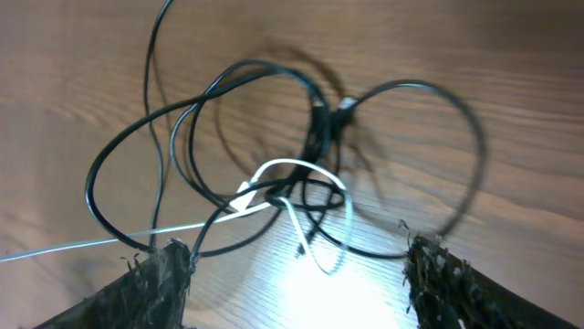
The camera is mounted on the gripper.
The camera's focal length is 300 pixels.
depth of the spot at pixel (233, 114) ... 12.2 in
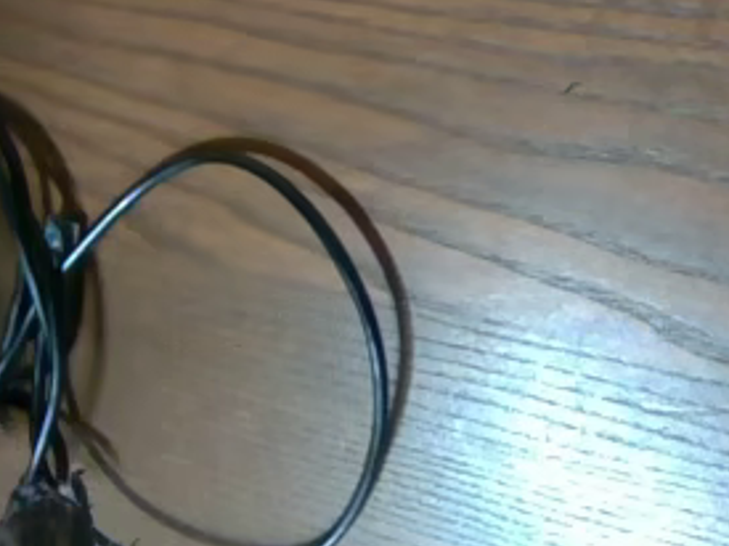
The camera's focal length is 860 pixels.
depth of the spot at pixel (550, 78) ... 8.5 in
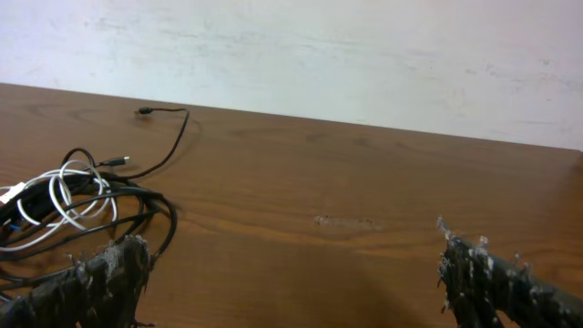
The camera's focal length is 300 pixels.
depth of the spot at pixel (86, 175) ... 13.9 in
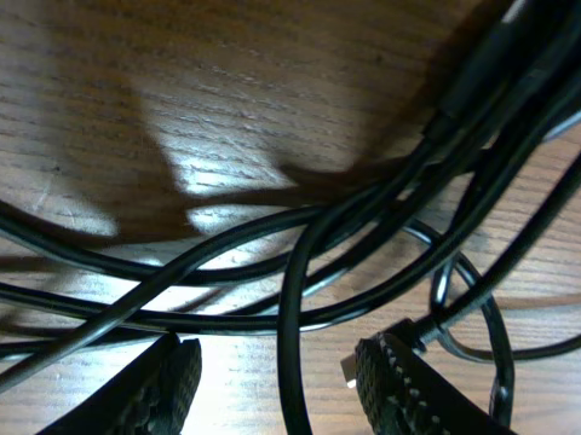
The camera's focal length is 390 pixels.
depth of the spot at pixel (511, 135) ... 3.4 in
